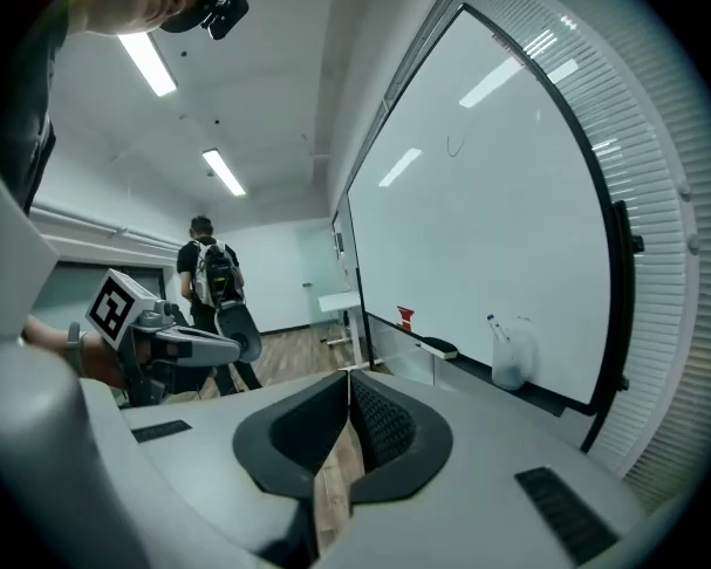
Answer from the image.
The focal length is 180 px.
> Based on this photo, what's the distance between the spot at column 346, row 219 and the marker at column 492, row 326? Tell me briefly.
Looks like 8.3 feet.
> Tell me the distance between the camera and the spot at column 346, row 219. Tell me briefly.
8.5 feet from the camera.
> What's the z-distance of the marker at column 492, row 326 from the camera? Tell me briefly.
The depth is 1.1 feet.
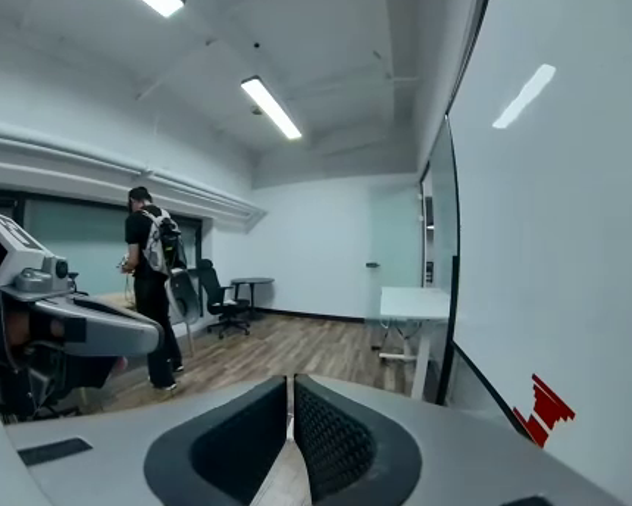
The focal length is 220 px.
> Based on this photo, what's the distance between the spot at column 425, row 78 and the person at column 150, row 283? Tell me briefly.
Looks like 10.5 feet.
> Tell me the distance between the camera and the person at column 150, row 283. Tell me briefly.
4.4 feet from the camera.
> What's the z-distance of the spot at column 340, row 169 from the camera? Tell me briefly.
The depth is 11.8 feet.
